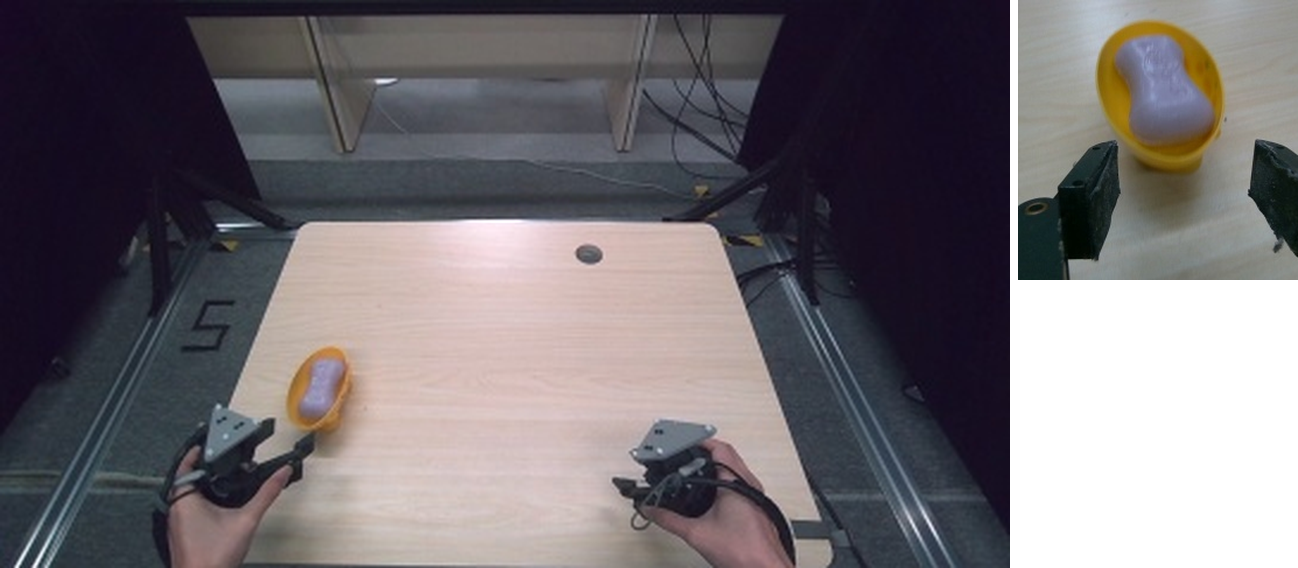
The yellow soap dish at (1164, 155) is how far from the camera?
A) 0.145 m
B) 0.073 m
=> A
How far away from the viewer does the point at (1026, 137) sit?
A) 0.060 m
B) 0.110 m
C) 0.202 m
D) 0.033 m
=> C
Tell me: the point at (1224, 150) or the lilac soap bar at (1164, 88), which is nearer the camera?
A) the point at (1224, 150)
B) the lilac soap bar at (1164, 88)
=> B
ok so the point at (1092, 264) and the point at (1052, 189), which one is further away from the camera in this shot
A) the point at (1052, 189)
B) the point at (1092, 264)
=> A
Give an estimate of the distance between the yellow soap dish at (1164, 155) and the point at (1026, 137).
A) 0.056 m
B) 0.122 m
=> B
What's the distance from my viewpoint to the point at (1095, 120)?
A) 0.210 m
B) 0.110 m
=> A
